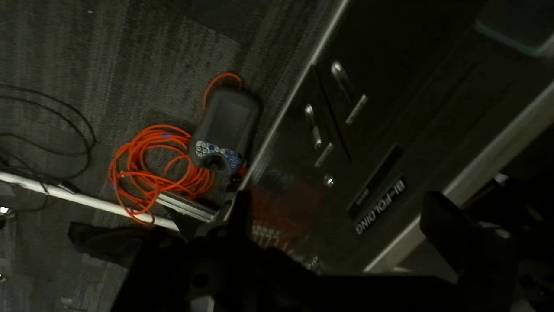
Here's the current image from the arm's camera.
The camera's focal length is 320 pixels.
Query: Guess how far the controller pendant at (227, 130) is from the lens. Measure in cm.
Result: 97 cm
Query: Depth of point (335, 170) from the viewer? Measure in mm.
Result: 453 mm
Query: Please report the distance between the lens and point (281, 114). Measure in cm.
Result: 85 cm
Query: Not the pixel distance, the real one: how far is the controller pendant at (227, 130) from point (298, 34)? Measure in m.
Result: 0.34 m
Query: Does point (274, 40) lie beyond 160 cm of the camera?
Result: No
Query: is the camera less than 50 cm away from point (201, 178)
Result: No
